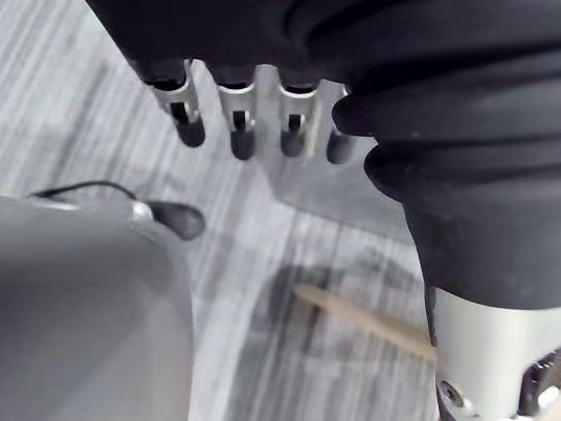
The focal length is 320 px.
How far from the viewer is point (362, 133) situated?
2.52 inches

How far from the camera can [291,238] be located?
0.610 meters

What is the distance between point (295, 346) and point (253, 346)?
0.263 ft

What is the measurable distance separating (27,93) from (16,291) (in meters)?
0.533

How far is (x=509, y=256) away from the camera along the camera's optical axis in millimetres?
56

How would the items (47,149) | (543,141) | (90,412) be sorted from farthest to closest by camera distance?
(47,149) → (90,412) → (543,141)

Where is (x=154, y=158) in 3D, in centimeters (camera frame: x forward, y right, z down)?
(55.0, -22.3, -9.1)

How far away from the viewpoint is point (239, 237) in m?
0.581

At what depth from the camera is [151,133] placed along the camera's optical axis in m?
0.553

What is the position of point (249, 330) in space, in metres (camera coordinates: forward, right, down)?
(0.572, -0.057, 0.217)

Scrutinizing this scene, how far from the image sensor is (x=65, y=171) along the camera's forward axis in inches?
20.18

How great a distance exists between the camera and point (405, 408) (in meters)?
0.646

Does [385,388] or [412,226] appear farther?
[385,388]

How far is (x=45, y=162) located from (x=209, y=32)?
57.0 cm

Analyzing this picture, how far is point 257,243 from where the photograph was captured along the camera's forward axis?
59.0 centimetres

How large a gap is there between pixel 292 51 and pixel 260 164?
0.534 metres

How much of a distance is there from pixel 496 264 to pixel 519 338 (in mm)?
18

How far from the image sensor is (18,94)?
0.508m

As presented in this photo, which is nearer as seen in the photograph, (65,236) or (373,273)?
(65,236)

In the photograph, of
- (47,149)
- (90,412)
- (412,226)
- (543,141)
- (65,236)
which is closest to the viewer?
(543,141)

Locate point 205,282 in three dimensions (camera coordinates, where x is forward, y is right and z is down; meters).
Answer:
(0.557, -0.133, 0.127)

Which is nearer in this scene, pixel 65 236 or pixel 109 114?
pixel 65 236
